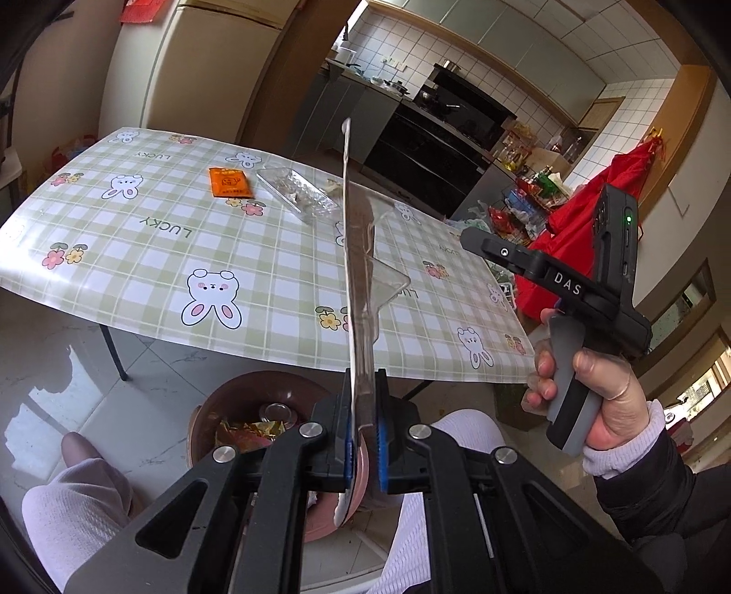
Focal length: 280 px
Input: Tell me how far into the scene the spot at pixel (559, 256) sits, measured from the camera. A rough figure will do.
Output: about 886 mm
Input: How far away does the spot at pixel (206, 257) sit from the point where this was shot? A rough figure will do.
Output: about 348 mm
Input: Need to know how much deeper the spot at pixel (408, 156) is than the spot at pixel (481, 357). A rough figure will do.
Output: about 1635 mm
